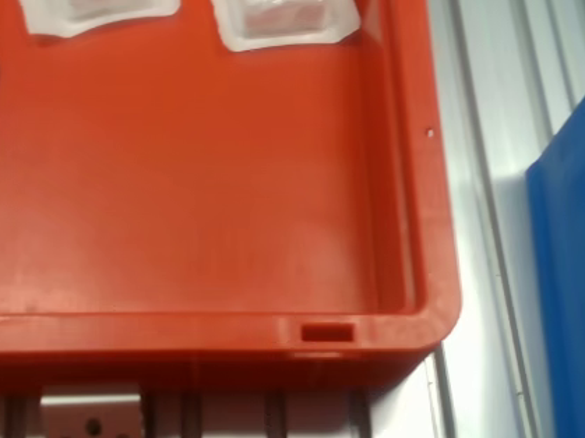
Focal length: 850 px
How far is the point at (97, 69) from me, looking through this camera?
1: 46.4 centimeters 2: 15.8 centimeters 3: 22.6 centimeters 4: 32.3 centimeters
1
The point at (381, 307) and the point at (289, 201): distance?
1: 3.9 centimeters 2: 7.4 centimeters
2
Depth to the point at (360, 197), please.
1: 45.0 centimeters 2: 25.5 centimeters
1
Distance from the point at (97, 69) to the point at (360, 197)?
1: 50.3 centimeters 2: 28.3 centimeters 3: 16.0 centimeters
3
In the actual world, the point at (390, 85) is how far from the point at (471, 401)?
1: 4.3 centimeters 2: 8.3 centimeters 3: 15.7 centimeters
3
Estimate how far from the lens the point at (390, 85) is.
1: 40.4 centimeters 2: 28.7 centimeters 3: 20.4 centimeters 4: 56.9 centimeters
1
please estimate depth for the point at (289, 201)
1: 25.2 centimeters 2: 14.3 centimeters 3: 44.5 centimeters
3
Depth of the point at (381, 307) from the viewer?
1: 92.6 centimeters 2: 62.6 centimeters 3: 42.3 centimeters
3
